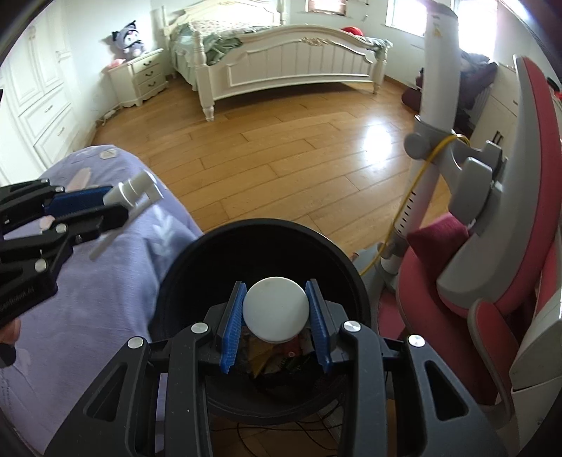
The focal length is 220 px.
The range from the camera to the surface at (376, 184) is 1008 mm.
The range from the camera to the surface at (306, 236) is 304 mm.
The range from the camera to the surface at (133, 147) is 1259 mm.
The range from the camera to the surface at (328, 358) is 68 mm.
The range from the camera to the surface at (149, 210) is 208 mm.
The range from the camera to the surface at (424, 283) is 306 mm.
